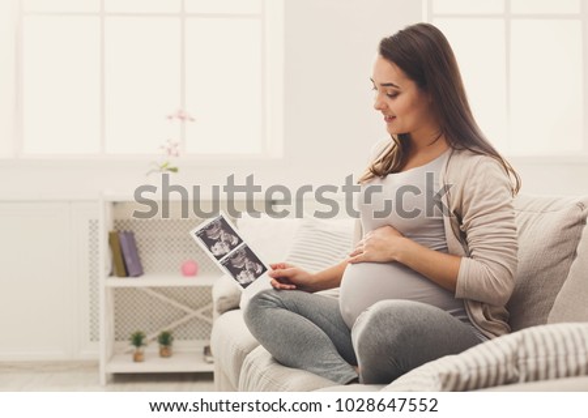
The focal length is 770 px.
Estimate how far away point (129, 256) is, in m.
3.568
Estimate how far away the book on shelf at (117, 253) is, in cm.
355.3
